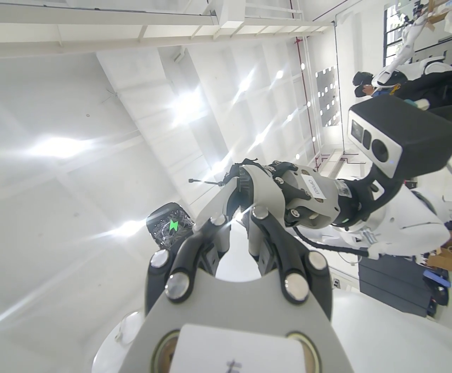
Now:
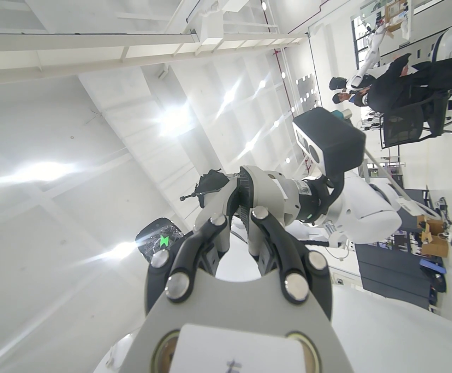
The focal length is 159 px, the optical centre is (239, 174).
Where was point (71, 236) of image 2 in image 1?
[84, 211]
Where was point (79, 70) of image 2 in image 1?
[97, 47]
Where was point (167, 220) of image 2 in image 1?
[176, 205]
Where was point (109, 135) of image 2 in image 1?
[123, 116]
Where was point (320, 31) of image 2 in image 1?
[348, 20]
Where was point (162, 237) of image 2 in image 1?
[171, 221]
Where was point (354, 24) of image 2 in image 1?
[387, 14]
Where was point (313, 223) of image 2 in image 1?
[346, 228]
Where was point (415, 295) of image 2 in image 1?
[414, 304]
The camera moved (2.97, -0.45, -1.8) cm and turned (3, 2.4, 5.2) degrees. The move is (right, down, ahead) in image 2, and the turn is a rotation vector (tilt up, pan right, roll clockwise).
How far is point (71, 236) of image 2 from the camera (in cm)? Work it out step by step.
Match in image 1: (84, 211)
Lens distortion: small
With the camera's turn undone = (84, 211) rotated by (-3, -2.4, -5.2) degrees = (72, 237)
Disparity in x = 72 - 71 = 1 px, too small to triangulate
Depth by eye ~ 360.5 cm
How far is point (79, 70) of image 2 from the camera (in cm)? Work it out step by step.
Match in image 1: (97, 47)
Lens distortion: small
With the camera's turn undone = (97, 47) rotated by (-3, -2.4, -5.2) degrees = (80, 69)
Disparity in x = 80 - 79 = 1 px, too small to triangulate
Depth by eye ~ 355.7 cm
